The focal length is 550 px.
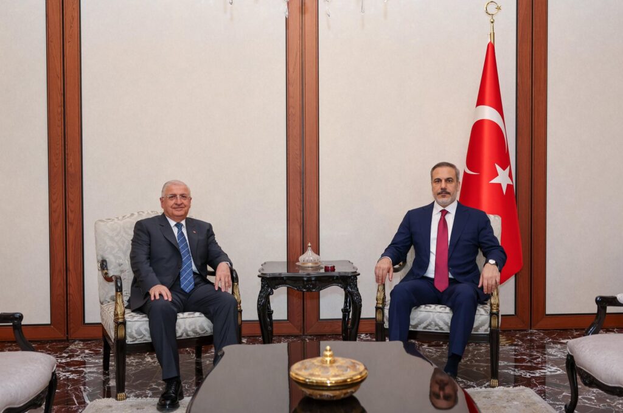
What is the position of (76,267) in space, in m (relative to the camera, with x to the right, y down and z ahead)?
(-1.92, 0.50, 4.45)

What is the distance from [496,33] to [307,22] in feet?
5.28

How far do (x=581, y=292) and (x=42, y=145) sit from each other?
15.4 ft

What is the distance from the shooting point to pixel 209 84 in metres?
4.53

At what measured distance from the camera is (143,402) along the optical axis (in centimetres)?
300

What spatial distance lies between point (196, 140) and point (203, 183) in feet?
1.19

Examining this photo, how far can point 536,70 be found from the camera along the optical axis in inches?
183

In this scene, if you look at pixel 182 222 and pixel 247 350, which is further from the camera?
pixel 182 222

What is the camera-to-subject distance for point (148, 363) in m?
3.80

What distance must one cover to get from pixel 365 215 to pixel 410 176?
1.65 ft

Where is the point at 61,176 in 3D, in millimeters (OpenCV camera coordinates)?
(-2026, -241, 4414)

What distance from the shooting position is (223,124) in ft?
14.9

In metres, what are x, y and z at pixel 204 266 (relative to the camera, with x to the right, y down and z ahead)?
(-0.70, 0.39, 3.57)

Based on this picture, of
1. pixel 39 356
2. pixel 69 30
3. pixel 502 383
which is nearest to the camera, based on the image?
pixel 39 356

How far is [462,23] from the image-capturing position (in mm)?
4637

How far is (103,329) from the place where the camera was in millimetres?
3473

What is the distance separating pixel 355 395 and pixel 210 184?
2965 millimetres

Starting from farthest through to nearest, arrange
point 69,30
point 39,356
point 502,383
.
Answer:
point 69,30 → point 502,383 → point 39,356

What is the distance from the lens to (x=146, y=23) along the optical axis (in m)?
4.46

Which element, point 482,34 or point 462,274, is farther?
point 482,34

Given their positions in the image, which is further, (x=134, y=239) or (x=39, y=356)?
(x=134, y=239)

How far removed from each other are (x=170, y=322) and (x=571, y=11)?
414 cm

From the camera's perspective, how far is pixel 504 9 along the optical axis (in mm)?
4656
